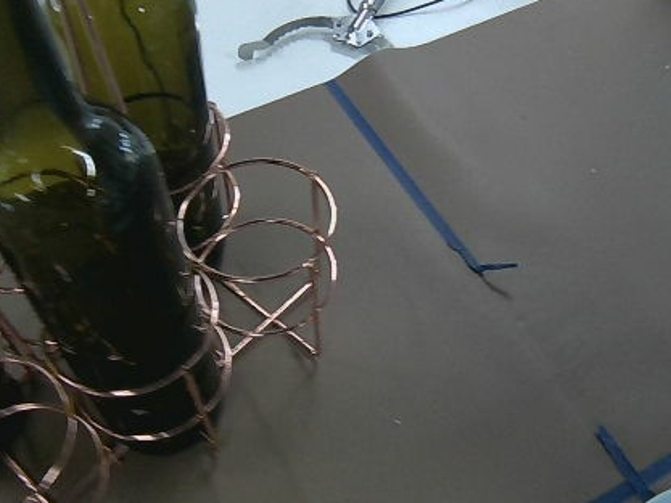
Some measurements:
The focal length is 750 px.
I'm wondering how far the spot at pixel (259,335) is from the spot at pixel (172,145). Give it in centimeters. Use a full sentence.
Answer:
A straight line from the spot at pixel (172,145) to the spot at pixel (259,335) would be 13.3 centimeters long.
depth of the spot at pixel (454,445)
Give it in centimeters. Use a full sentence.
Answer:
From the lens, the spot at pixel (454,445) is about 45.4 centimeters away.
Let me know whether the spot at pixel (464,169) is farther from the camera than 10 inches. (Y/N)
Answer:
Y.
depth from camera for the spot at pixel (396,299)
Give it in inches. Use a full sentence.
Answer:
Seen from the camera, the spot at pixel (396,299) lies at a depth of 20.3 inches.
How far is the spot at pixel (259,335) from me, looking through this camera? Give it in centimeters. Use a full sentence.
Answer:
Measured from the camera, the spot at pixel (259,335) is 49.0 centimeters away.
